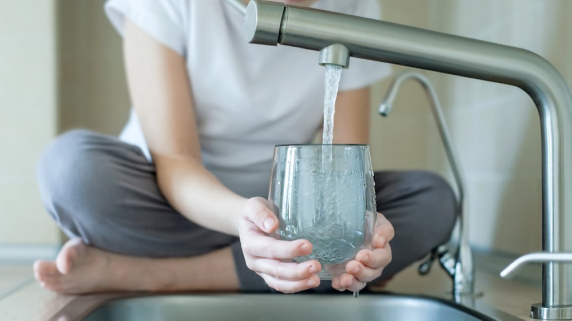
**In this picture, how far from the camera is the gray sweatpant?**
1.28 metres or so.

**In this picture, how far from the camera is the clear glass tumbler?**
0.86 metres or so.

**In this picture, how far from the camera is the chrome pipe seen at (x=463, y=250)?**
1.24 metres or so.

**In this picture, how far from the camera is point (x=151, y=107)?**
1.28 metres or so.

